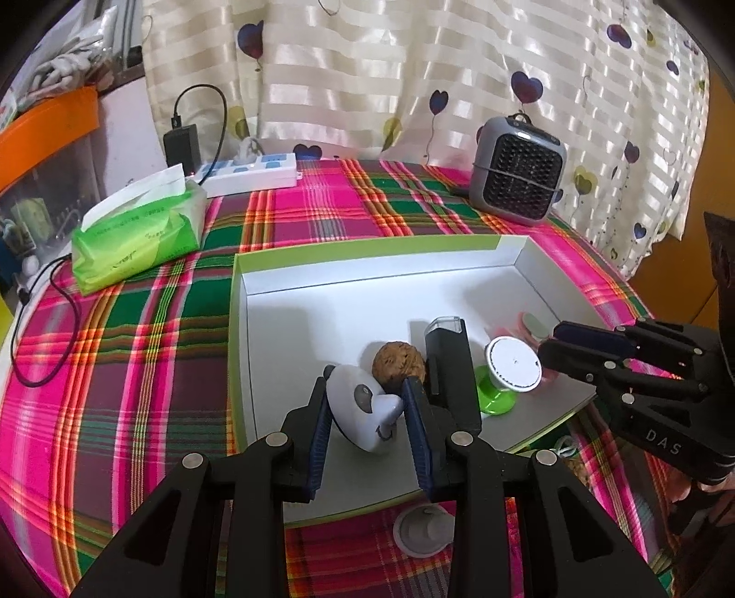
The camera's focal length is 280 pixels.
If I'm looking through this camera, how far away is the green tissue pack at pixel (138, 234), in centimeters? 17.3 cm.
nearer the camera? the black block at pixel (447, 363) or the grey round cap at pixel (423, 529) The grey round cap.
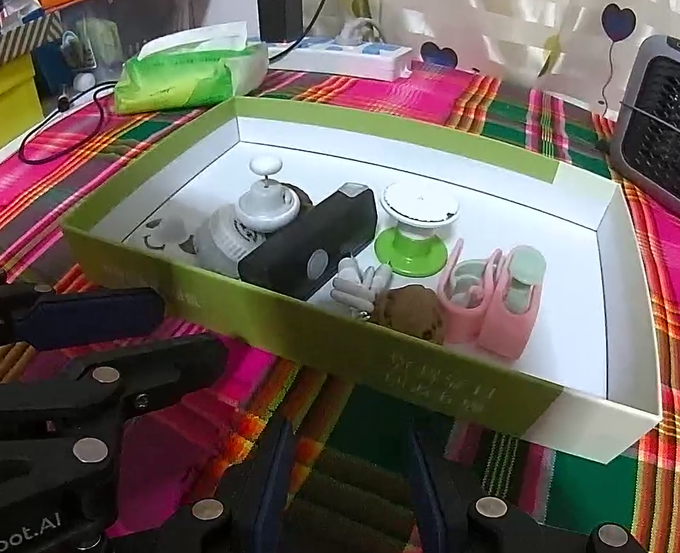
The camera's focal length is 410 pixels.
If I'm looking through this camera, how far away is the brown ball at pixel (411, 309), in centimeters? 13.1 cm.
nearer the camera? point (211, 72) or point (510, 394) Point (510, 394).
